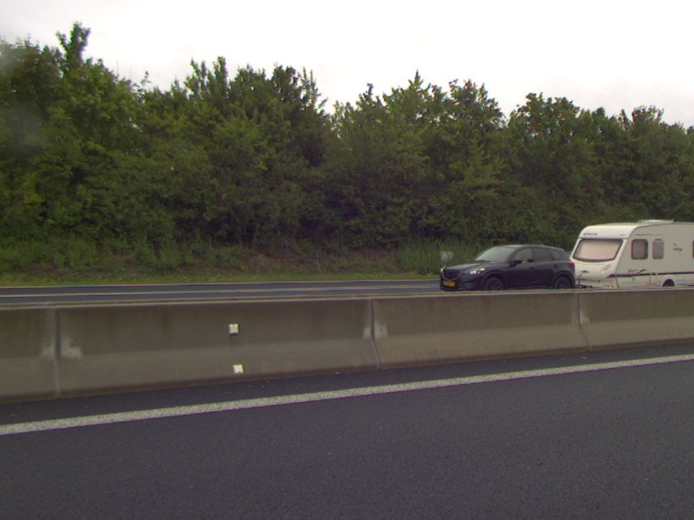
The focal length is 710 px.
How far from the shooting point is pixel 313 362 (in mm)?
7970

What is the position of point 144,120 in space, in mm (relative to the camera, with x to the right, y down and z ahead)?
(-11113, -7388, 39020)

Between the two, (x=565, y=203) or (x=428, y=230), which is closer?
(x=428, y=230)

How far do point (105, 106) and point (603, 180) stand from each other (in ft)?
125

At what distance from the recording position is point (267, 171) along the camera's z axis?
37.2 m

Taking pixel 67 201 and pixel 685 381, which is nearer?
pixel 685 381

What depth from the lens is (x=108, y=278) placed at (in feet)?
85.1

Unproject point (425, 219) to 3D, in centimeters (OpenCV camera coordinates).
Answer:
(467, -234, 4195)

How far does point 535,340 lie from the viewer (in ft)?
31.5

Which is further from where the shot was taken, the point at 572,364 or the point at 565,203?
the point at 565,203

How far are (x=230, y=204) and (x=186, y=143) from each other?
13.5 feet

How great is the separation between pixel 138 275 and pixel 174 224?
417 centimetres

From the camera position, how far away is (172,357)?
7236 millimetres

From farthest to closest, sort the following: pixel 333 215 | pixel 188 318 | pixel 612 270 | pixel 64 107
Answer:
pixel 333 215 > pixel 64 107 > pixel 612 270 > pixel 188 318

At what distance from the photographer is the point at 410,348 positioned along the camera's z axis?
860 cm

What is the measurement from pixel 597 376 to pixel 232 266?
2583 cm

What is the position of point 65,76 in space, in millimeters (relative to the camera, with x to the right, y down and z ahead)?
(-13119, -8252, 33151)

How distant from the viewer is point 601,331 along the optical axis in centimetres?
1035

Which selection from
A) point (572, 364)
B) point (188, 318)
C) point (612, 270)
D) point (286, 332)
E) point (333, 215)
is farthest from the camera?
point (333, 215)

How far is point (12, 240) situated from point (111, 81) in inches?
361

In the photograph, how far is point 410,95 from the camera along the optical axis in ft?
139

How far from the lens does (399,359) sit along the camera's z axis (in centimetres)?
851

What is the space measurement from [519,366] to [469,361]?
2.19ft
